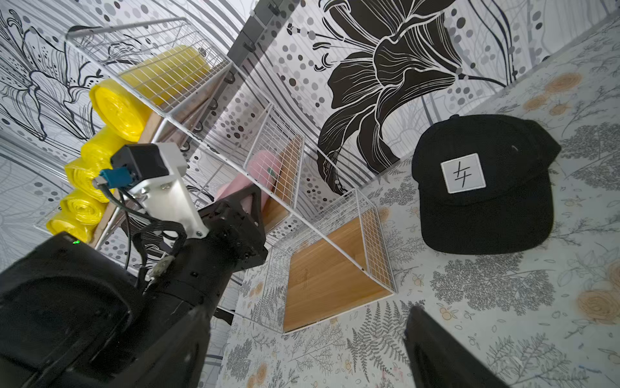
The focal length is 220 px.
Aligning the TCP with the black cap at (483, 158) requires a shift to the right.
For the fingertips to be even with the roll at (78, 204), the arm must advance 184 millimeters.
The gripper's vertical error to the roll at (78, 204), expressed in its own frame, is 51 millimeters down.
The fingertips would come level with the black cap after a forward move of 242 millimeters.
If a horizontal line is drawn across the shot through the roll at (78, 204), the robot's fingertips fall below it.
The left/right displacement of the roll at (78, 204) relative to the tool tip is 302 millimeters left.
